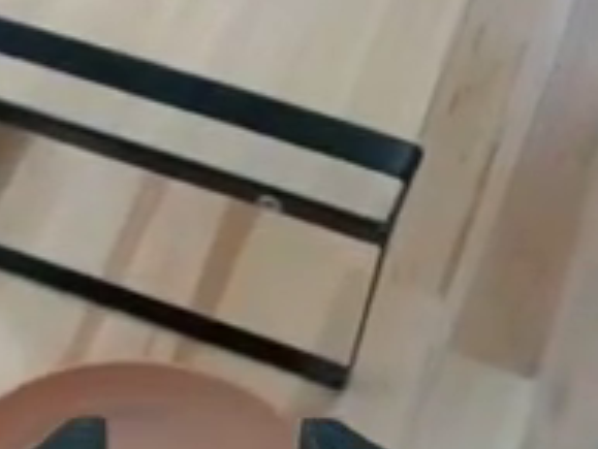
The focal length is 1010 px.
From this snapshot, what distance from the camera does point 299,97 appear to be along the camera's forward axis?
31.5 cm

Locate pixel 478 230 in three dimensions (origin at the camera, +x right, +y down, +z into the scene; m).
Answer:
(0.077, 0.004, 0.468)

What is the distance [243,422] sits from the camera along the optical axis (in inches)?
15.93

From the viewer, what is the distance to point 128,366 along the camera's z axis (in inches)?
15.82

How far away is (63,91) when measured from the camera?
311mm

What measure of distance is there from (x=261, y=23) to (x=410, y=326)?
6.54 inches

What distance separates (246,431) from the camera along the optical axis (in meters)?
0.405

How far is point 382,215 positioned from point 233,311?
159mm

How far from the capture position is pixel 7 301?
17.07 inches

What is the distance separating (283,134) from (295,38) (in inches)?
2.68

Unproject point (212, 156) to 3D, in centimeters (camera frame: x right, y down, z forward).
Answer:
(-2.7, -2.0, 30.3)

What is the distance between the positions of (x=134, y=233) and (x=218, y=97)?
0.641 ft

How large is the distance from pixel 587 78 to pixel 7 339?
0.302 meters

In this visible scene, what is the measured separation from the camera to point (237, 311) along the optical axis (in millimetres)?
440

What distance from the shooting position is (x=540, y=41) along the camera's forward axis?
527mm

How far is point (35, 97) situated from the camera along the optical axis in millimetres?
310

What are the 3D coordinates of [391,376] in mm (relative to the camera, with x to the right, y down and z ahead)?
(37, 64, 429)
